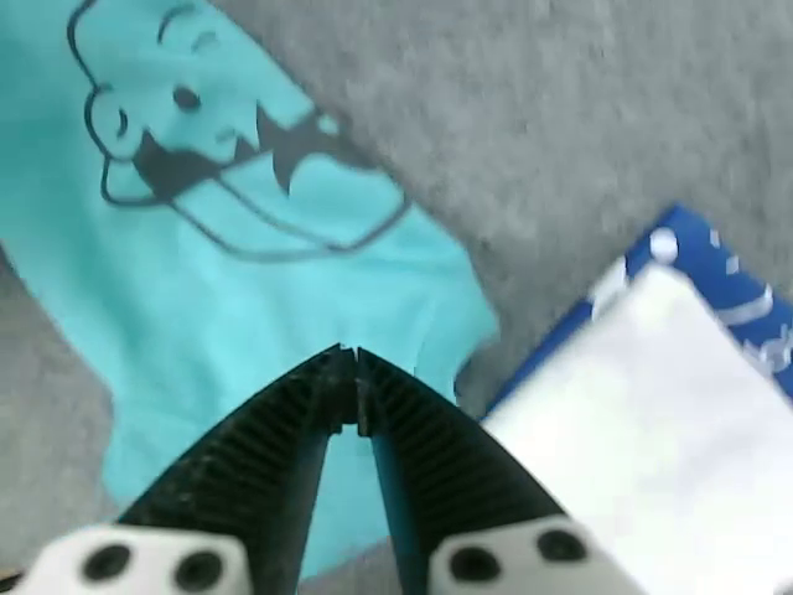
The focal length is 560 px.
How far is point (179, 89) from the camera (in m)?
0.211
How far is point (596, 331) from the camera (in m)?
0.225
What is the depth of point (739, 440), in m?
0.249
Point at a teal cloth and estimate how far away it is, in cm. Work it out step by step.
Location: (196, 223)
Opposite edges: (27, 285), (349, 146)
Size in pixels = sqrt((349 - 27)^2 + (285 - 146)^2) = 351 px
Physical size: about 14.0 cm
Depth = focal length * physical size / size in pixels = 560 * 14.0 / 351 = 22.3 cm
